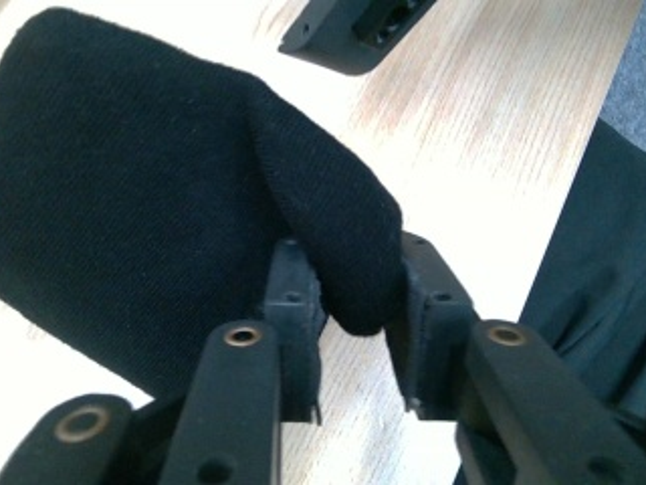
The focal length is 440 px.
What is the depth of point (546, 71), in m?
0.157
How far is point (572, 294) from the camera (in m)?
0.212
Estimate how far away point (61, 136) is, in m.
0.095
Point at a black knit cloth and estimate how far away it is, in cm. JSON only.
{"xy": [134, 168], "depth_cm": 9.1}
